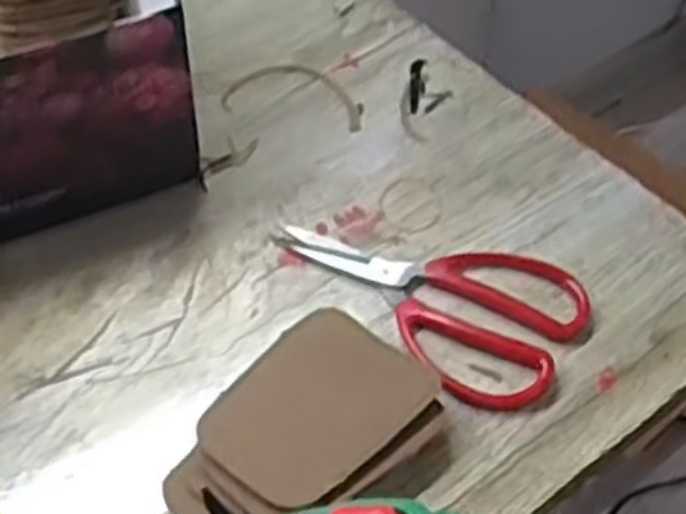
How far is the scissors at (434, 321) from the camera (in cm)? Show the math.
Opposite edges: (285, 250), (586, 290)
Real span across the view ~ 17.5 cm
Span in the image = sqrt((586 - 285)**2 + (290 - 250)**2) = 304 px
Focal length ~ 1040 px
Distance from the camera = focal length * real span / span in the image = 1040 * 17.5 / 304 = 59.9 cm
